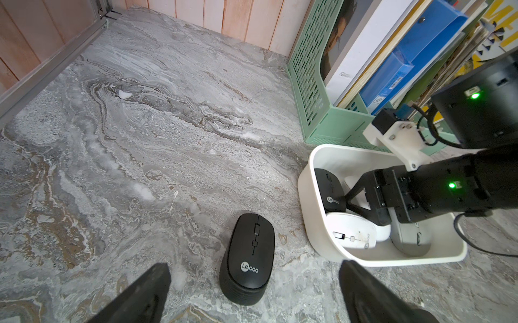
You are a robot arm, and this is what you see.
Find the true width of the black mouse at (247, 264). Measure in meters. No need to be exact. Roughly 0.06 meters.
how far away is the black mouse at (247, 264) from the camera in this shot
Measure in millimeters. I'd estimate 200 millimeters.
